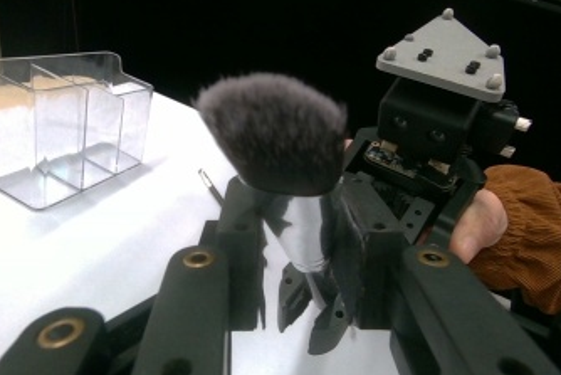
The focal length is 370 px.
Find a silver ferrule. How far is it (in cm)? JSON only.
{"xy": [301, 217], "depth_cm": 7.9}
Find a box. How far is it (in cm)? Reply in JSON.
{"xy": [62, 105], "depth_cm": 25.9}
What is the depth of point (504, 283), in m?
0.251
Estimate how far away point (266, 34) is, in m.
0.889
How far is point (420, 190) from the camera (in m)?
0.188
